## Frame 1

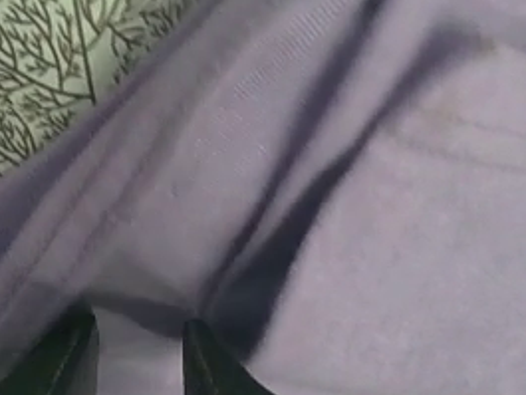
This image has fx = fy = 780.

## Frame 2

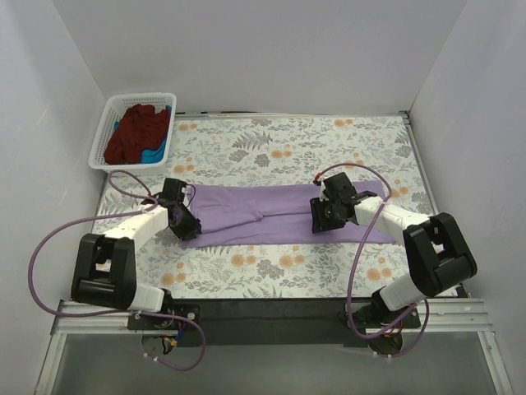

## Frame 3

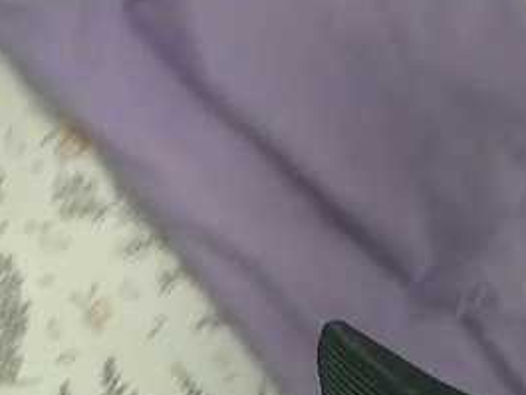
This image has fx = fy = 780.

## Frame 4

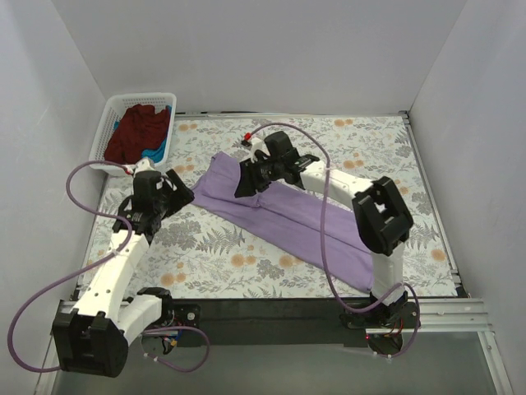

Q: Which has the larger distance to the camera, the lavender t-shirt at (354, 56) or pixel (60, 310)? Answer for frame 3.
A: the lavender t-shirt at (354, 56)
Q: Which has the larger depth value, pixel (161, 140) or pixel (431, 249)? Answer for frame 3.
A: pixel (431, 249)
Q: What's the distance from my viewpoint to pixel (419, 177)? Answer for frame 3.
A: about 36.8 cm
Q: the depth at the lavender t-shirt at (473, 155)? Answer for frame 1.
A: about 14.9 cm
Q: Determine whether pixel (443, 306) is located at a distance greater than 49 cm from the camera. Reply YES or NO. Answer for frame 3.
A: NO
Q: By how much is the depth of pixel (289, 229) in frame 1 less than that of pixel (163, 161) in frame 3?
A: 15.4 cm
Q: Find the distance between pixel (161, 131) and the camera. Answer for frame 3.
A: about 29.9 cm
